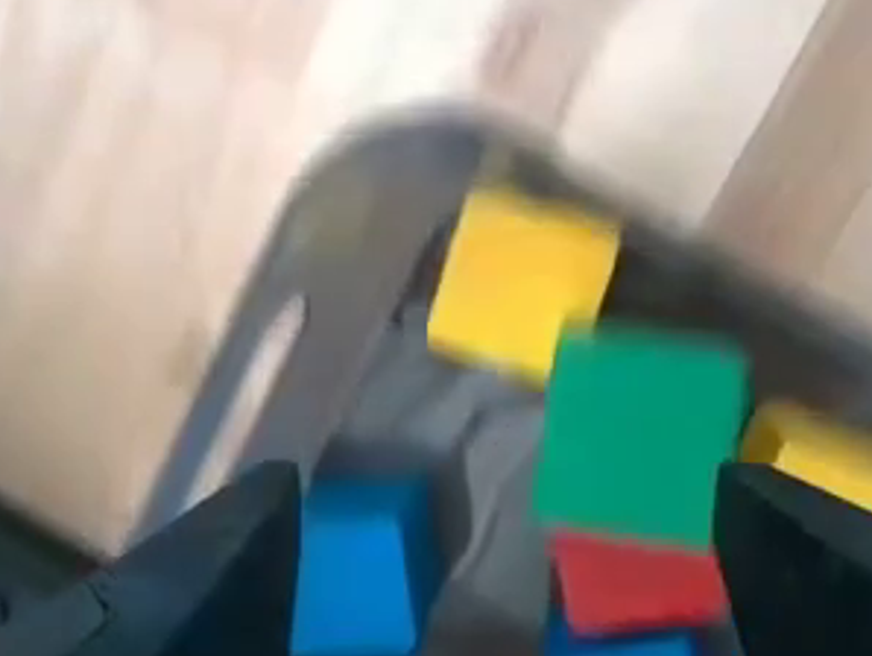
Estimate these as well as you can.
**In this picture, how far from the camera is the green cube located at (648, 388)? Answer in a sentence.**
The green cube located at (648, 388) sits about 15.6 centimeters away.

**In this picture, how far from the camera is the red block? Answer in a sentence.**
The red block sits about 18.0 centimeters away.

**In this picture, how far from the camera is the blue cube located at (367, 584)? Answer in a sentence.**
The blue cube located at (367, 584) sits about 19.5 centimeters away.

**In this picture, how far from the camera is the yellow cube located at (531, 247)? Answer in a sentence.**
The yellow cube located at (531, 247) sits about 17.7 centimeters away.

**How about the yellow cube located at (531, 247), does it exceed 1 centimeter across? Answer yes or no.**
yes

